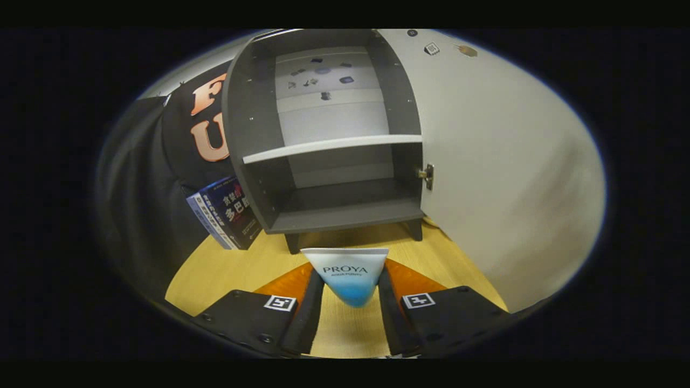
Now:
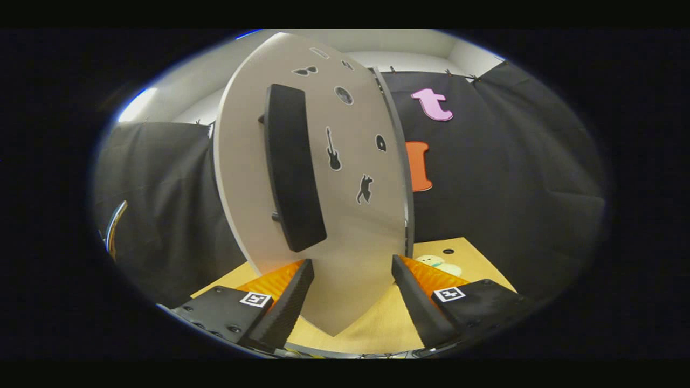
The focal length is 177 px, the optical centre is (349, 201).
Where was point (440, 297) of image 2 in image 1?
on the gripper
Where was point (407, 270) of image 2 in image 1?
moved
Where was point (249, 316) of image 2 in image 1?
on the gripper
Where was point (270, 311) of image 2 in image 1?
on the gripper
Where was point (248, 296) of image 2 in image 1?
on the gripper
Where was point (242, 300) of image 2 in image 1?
on the gripper
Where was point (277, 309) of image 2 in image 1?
on the gripper
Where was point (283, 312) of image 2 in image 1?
on the gripper
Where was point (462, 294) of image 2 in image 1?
on the gripper
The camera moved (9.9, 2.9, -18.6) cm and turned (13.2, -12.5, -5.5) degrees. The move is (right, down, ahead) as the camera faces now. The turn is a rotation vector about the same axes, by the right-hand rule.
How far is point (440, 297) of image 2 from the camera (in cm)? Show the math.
Same point in image 1: it moves with the camera, so can't triangulate
Estimated depth ≈ 7.0 cm
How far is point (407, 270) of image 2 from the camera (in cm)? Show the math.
Same point in image 1: it moved, so can't triangulate
Estimated depth ≈ 12.0 cm
